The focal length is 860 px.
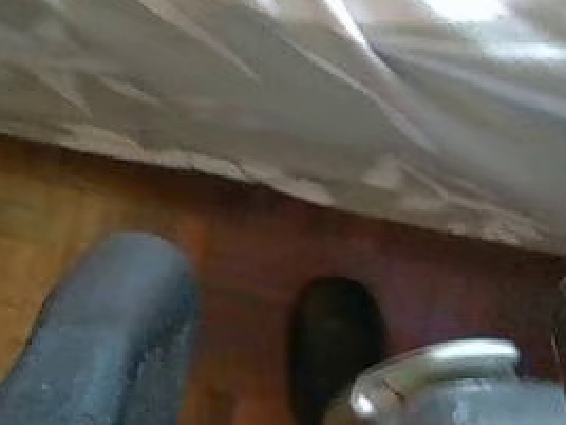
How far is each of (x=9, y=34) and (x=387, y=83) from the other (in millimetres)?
120

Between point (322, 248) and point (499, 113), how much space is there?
14.56 inches

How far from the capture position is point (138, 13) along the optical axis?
0.26 m

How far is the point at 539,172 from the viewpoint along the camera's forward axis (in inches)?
12.79

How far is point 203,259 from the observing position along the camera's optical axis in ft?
2.13

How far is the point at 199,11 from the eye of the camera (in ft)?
0.84

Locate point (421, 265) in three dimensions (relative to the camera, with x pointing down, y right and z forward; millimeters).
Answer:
(40, 103, 641)

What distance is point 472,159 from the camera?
1.059 feet

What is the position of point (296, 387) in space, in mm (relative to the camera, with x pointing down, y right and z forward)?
(129, 9, 623)

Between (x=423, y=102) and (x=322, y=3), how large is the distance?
2.12 inches

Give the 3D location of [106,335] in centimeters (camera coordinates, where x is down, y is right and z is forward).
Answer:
(1.1, -1.5, 7.5)

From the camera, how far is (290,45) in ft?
0.85

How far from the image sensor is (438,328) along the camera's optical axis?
639mm

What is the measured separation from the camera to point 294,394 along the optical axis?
0.63m

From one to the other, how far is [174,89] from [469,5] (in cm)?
11.0

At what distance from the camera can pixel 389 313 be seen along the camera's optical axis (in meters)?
0.64

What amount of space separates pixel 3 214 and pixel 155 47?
42.8 centimetres
